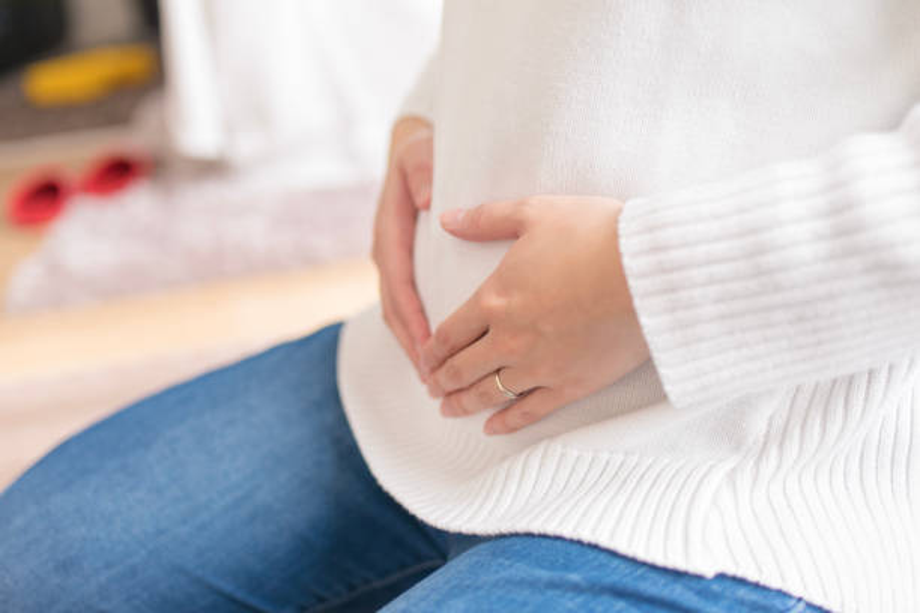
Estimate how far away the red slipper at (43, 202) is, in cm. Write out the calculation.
Edges: (7, 199), (69, 199)
True span across the line of sight ≈ 15.1 cm
Span in pixels = 69 − 7 = 62 px
Focal length ≈ 790 px
Distance from the camera = focal length × true span / span in pixels = 790 × 15.1 / 62 = 192.4 cm
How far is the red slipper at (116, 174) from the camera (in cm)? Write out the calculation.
Edges: (79, 186), (152, 161)
True span across the line of sight ≈ 19.1 cm
Span in pixels = √((152 − 79)² + (186 − 161)²) = 77 px
Distance from the camera = focal length × true span / span in pixels = 790 × 19.1 / 77 = 196.0 cm
